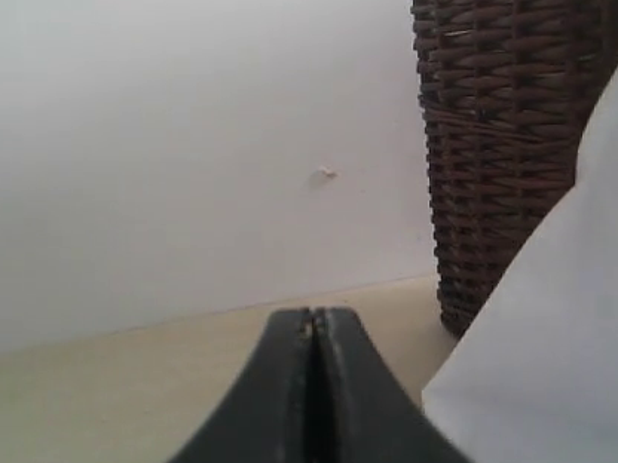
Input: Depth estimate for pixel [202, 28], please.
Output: 63.7 cm
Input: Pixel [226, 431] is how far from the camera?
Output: 8.3 cm
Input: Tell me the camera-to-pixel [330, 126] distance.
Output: 68.8 cm
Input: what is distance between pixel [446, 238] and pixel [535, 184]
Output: 14.0 cm
